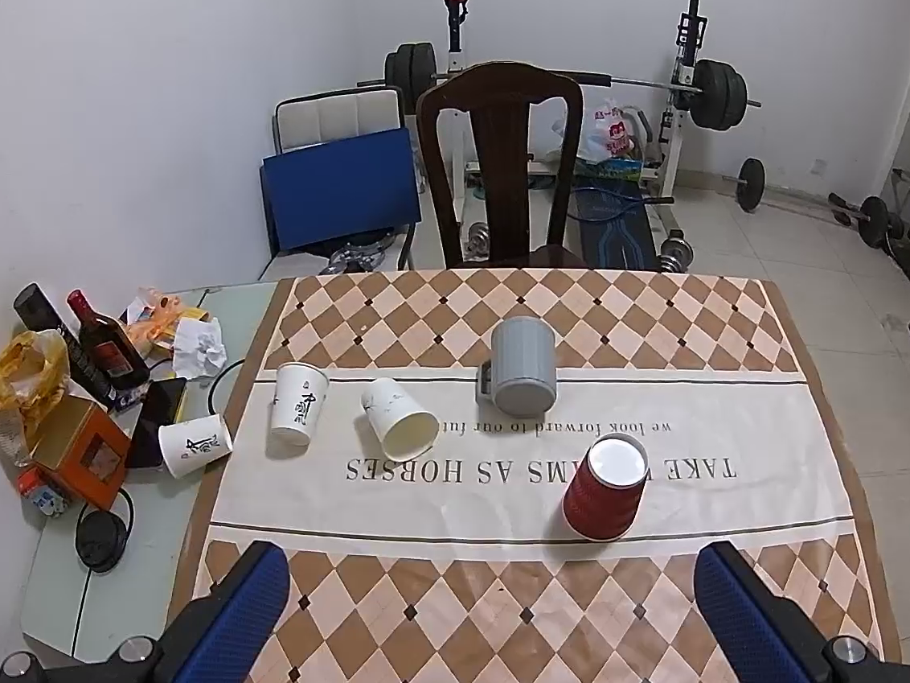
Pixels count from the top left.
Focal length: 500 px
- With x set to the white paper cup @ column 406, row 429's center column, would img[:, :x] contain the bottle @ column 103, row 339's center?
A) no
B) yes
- B)
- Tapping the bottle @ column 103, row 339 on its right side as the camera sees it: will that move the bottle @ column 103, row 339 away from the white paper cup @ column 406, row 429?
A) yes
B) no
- A)
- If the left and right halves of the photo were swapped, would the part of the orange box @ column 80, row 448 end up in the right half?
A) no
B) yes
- B)
